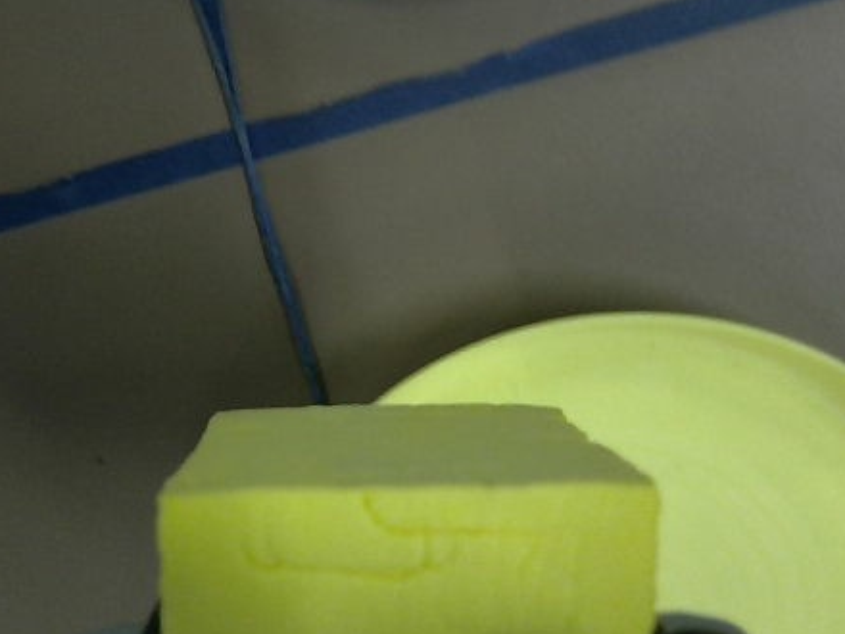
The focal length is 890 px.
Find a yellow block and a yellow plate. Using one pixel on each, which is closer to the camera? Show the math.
Yellow block: pixel (408, 550), depth ≈ 11.2 cm
Yellow plate: pixel (749, 465), depth ≈ 23.6 cm
Depths: 11.2 < 23.6
Closer: yellow block
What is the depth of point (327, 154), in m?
0.235
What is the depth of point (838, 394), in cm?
22.6
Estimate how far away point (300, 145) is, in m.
0.235
